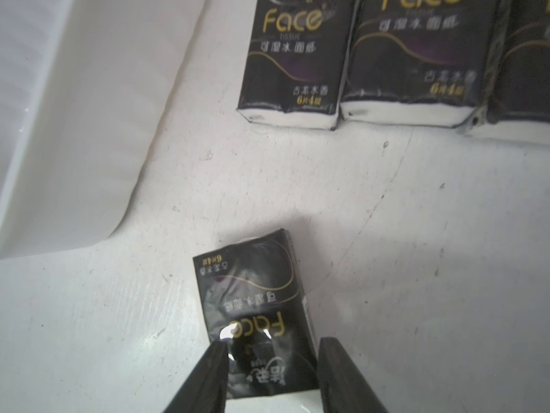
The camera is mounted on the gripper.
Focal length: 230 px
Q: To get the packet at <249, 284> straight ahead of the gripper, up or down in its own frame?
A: up
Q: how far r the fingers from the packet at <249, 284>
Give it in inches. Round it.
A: 1 inch
